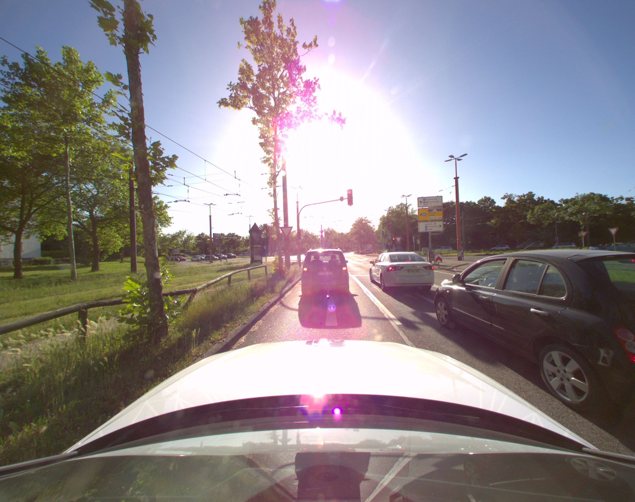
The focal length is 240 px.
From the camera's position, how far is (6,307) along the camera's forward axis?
22.6ft

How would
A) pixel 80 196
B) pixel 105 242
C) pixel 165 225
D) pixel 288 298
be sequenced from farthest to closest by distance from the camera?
pixel 105 242, pixel 165 225, pixel 80 196, pixel 288 298

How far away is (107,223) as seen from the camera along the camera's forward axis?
3030 cm

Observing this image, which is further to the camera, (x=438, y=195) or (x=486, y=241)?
(x=486, y=241)

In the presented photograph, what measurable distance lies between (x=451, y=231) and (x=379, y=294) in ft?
213

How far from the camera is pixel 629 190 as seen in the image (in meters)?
31.1

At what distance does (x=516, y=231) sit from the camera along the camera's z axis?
57.9 meters

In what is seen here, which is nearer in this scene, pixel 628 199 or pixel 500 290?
pixel 500 290

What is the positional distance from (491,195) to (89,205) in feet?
270

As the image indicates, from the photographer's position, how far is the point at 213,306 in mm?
5214

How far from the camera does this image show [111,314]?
584 cm

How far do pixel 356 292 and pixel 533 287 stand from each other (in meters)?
5.91

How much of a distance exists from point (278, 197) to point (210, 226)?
146 ft

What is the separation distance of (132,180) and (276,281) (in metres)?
6.51

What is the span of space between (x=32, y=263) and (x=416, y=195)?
53.1 m

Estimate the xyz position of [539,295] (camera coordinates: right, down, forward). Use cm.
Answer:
(247, 51, 270)

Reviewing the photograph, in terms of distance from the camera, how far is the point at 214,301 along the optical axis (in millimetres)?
5674

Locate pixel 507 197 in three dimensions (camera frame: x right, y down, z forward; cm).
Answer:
(4935, -1359, 6306)

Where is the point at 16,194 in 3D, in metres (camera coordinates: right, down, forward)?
(-27.94, -4.96, 21.76)

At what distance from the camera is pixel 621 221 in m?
50.4

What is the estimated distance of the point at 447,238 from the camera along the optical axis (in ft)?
212

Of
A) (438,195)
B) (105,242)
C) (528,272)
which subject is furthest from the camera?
(105,242)

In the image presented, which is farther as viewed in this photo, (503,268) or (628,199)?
(628,199)
